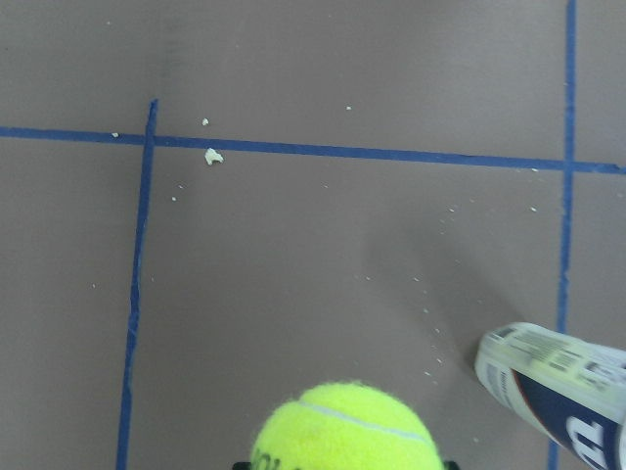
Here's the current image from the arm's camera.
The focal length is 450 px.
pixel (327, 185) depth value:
43.0cm
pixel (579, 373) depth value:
27.0cm
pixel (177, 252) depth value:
42.6cm
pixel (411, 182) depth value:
43.1cm
